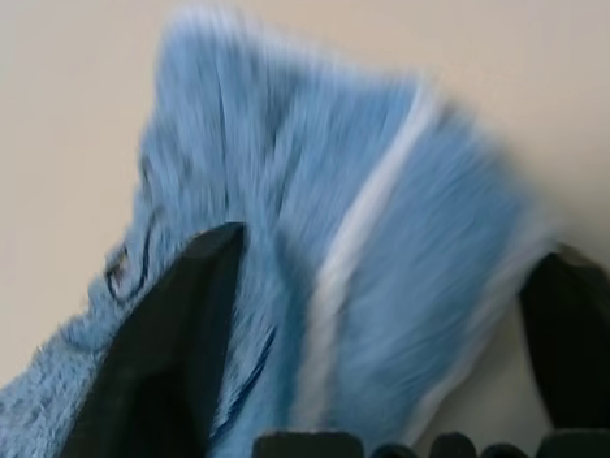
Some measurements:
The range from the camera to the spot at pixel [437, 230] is 4.8 in.
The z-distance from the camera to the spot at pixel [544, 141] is 5.8 in.
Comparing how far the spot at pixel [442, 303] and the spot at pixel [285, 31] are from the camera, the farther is the spot at pixel [285, 31].
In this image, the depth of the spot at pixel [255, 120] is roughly 5.9 in.
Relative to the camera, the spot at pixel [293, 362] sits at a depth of 5.3 in.
